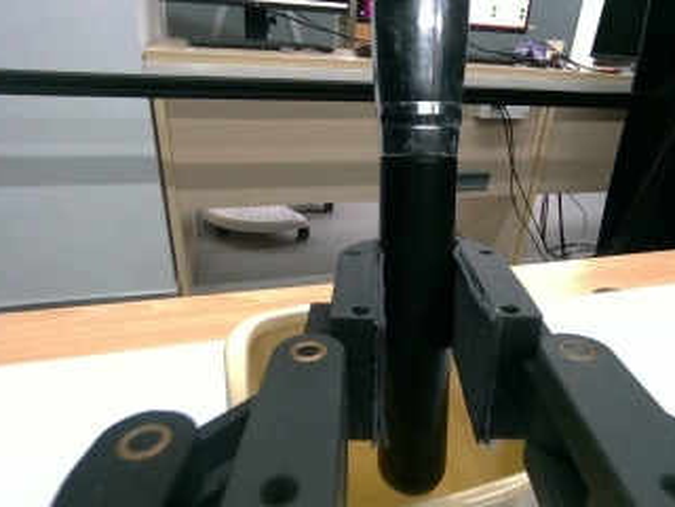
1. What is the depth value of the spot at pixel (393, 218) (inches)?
approx. 3.8 in
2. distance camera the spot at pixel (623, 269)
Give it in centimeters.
approx. 47.6 cm
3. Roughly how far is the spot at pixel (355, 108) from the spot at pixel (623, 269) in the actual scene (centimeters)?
approx. 100.9 cm
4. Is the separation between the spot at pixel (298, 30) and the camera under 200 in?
yes
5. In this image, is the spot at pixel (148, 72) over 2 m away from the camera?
no
